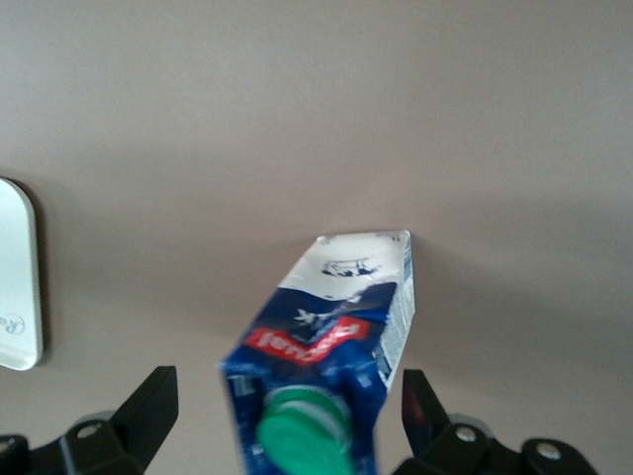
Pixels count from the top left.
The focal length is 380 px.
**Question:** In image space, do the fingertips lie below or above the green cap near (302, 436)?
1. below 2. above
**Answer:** 2.

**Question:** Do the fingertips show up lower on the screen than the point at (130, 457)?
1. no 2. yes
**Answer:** 1.

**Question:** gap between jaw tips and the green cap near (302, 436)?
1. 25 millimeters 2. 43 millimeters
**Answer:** 2.

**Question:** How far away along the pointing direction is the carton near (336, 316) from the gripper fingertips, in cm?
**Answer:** 1.3 centimeters.

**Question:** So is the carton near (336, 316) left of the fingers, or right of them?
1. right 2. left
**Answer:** 1.

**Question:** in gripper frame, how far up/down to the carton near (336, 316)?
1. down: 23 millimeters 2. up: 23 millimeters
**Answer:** 2.

